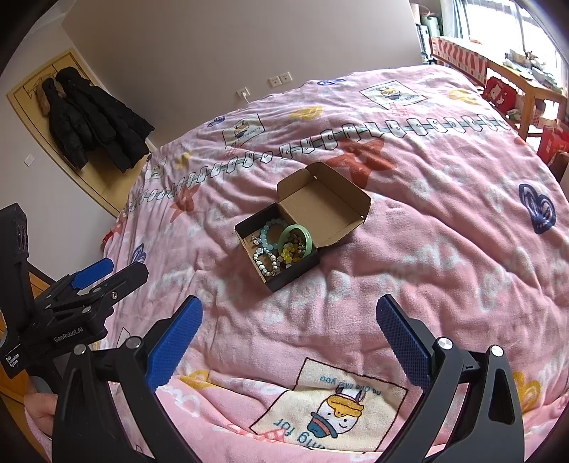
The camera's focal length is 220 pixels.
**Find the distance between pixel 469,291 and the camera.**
0.233 m.

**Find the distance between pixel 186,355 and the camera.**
0.365 m.

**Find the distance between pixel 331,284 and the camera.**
0.339 m.

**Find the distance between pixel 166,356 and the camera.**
0.073 m.

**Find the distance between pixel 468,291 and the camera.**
0.234 m.

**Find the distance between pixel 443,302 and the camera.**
0.249 m.

